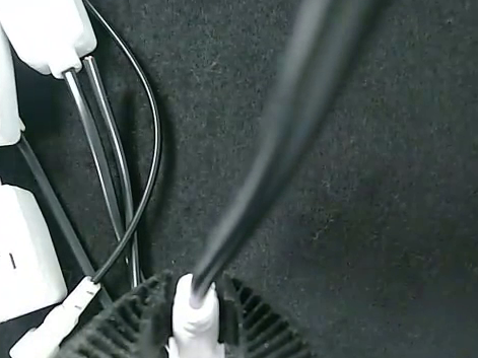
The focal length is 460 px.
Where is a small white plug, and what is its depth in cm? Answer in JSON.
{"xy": [195, 351], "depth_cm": 12.4}
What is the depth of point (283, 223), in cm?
18.0
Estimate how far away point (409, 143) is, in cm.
17.5
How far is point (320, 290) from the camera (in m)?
0.178
